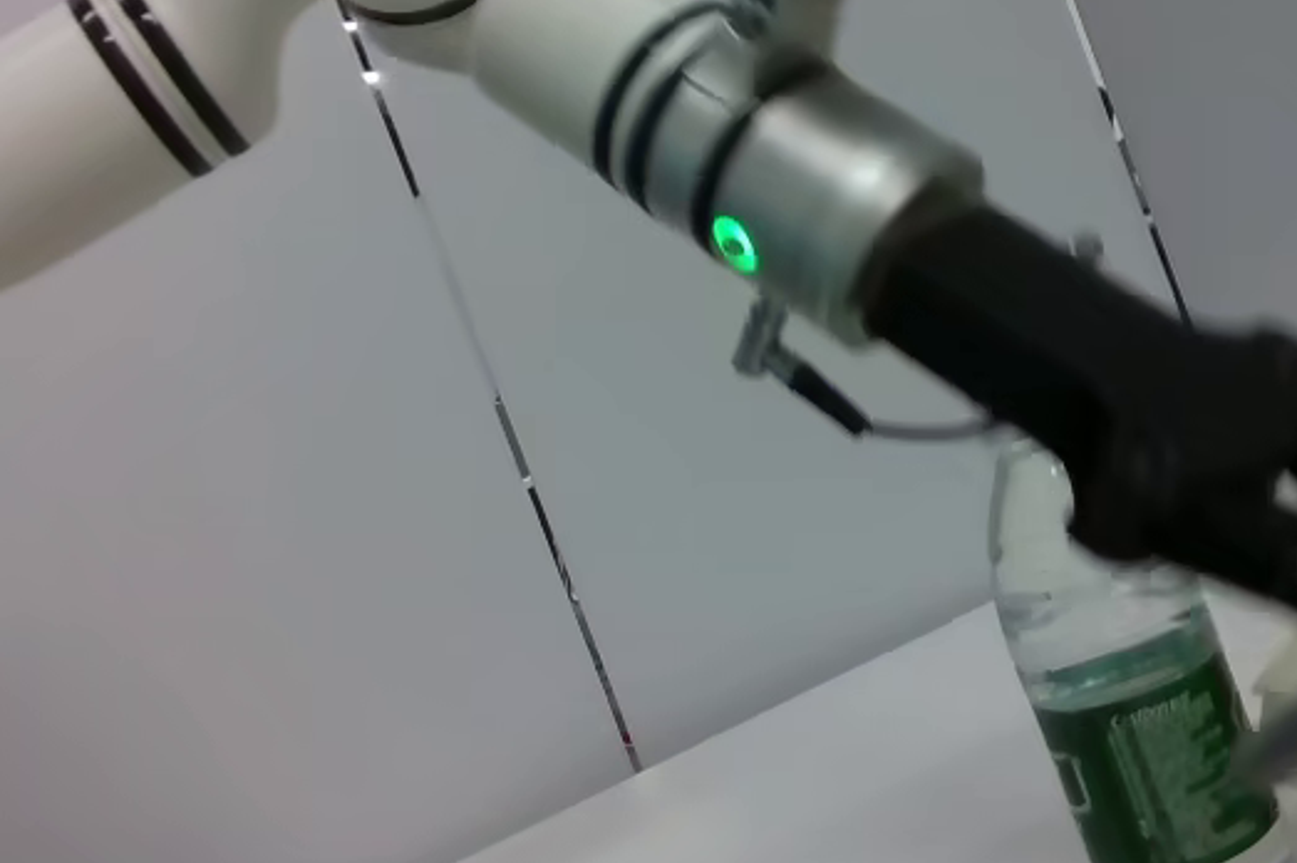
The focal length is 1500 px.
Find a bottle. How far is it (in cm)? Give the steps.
Location: (1117, 653)
Edge pixels: (1034, 707), (1215, 640)
Size in pixels = √((1215 - 1034)² + (707 - 640)²) = 193 px
Physical size ≈ 5.6 cm
Distance = focal length · physical size / size in pixels = 1500 · 5.6 / 193 = 43.5 cm
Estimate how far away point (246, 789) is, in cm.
77.1
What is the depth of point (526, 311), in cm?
81.7
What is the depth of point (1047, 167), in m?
0.895
